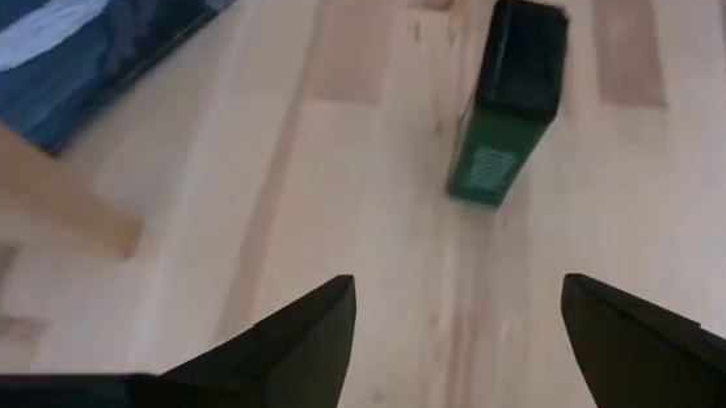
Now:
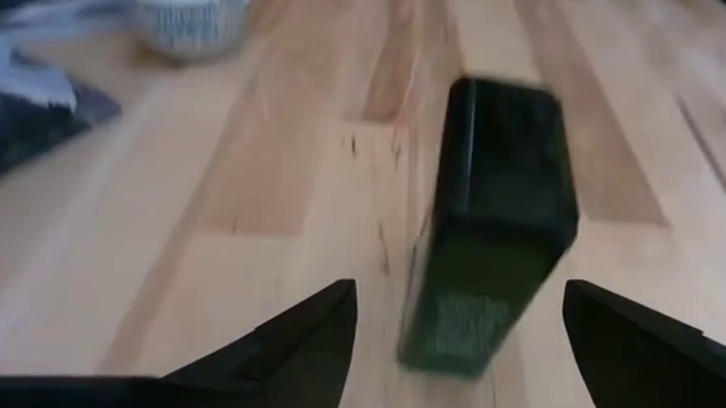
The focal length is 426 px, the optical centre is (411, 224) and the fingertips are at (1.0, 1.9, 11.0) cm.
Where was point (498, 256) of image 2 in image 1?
[510, 127]
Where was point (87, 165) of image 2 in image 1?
[224, 45]
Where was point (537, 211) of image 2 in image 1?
[537, 101]
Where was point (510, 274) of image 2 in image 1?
[517, 138]
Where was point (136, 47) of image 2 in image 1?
out of view
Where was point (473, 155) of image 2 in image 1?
[503, 60]
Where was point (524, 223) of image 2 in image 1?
[527, 110]
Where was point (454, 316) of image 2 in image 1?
[482, 164]
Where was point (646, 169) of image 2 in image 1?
[663, 59]
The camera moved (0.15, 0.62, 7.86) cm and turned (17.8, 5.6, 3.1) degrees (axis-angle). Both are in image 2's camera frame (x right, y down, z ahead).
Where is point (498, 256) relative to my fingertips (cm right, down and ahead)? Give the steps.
In image 1: (510, 127)
Lens distortion: small
Without the rotation = (510, 127) rotated by (-17.8, -5.6, -3.1) degrees = (463, 258)
Parallax in x = 463 − 498 = -35 px
Pixels from centre = 463 − 411 = 52 px
Depth = (focal length × move right − pixels from centre × move ahead) / parallax = (426 × 0.15 − 52 × 7.86) / (-35) = (63.9 − 408.72) / (-35) = -344.82 / (-35) = 9.9 cm
Right of the camera = (x − centre x) × depth / focal length = (498 − 411) × 9.9 / 426 = 2.0 cm
Down from the camera = (y − centre y) × depth / focal length = (256 − 224) × 9.9 / 426 = 0.7 cm
Offset = (right, down, depth) − fingertips = (2.0, 0.7, 9.9) − (1.0, 1.9, 11.0) = (1.0, -1.2, -1.1) cm
If I closed now, would that point be between the fingertips? maybe
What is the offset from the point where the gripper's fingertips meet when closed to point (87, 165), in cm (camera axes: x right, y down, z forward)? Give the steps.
In image 1: (224, 45)
Lens distortion: small
Without the rotation = (224, 45) rotated by (-17.8, -5.6, -3.1) degrees = (182, 193)
Parallax in x = 182 − 87 = 95 px
Pixels from centre = 182 − 411 = -229 px
Depth = (focal length × move right − pixels from centre × move ahead) / parallax = (426 × 0.15 − (-229) × 7.86) / 95 = (63.9 − (-1799.94)) / 95 = 1863.84 / 95 = 19.6 cm
Right of the camera ≈ -15.2 cm
Down from the camera ≈ -2.7 cm
Offset = (right, down, depth) − fingertips = (-15.2, -2.7, 19.6) − (1.0, 1.9, 11.0) = (-16.2, -4.6, 8.6) cm
If I closed now, would that point be between the fingertips? no
